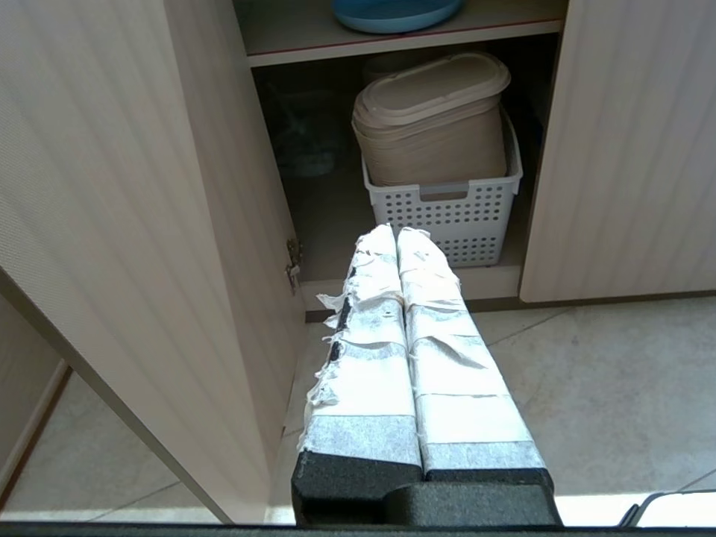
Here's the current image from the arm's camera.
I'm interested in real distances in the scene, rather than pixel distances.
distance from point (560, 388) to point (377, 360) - 82.2 centimeters.
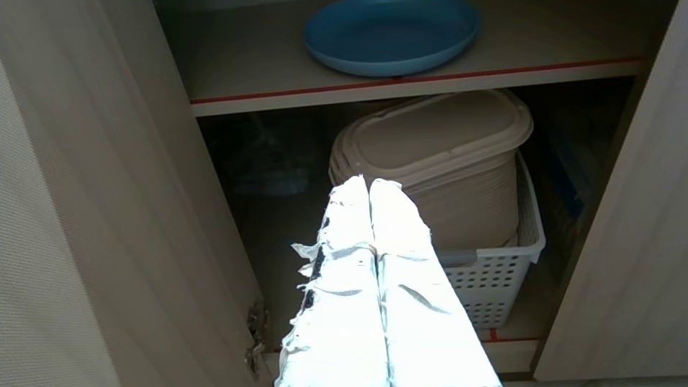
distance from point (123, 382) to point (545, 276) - 62.4 centimeters.
